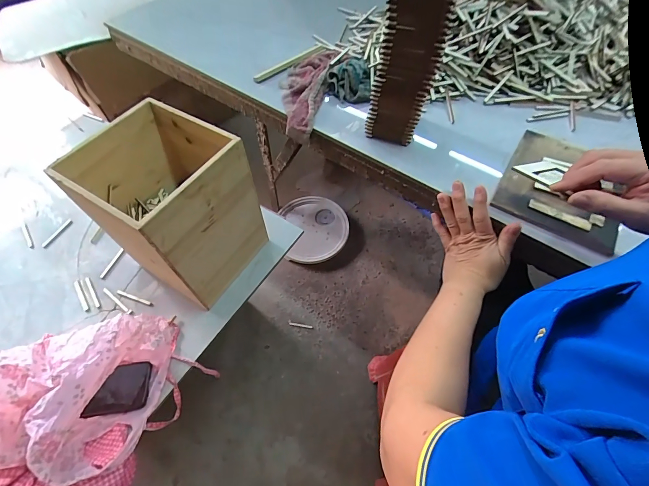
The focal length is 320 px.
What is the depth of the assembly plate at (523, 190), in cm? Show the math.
Endpoints: (503, 173), (619, 225)
Actual size ≈ 19.2 cm
Size in pixels = √((619 - 503)² + (225 - 173)²) = 127 px
Distance = focal length × actual size / size in pixels = 320 × 19.2 / 127 = 48.4 cm
